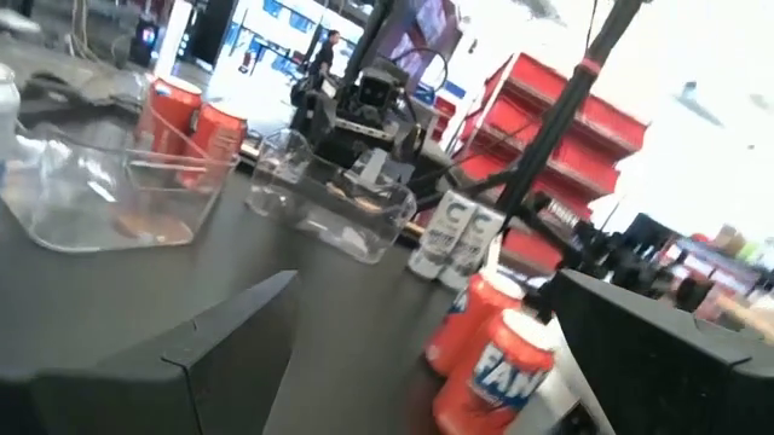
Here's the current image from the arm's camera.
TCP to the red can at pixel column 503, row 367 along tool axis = 16.5 centimeters.
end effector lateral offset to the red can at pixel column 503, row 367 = Right by 8.3 centimeters.
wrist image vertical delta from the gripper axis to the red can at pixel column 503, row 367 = Down by 16.8 centimeters.
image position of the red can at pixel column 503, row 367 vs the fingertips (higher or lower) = Lower.
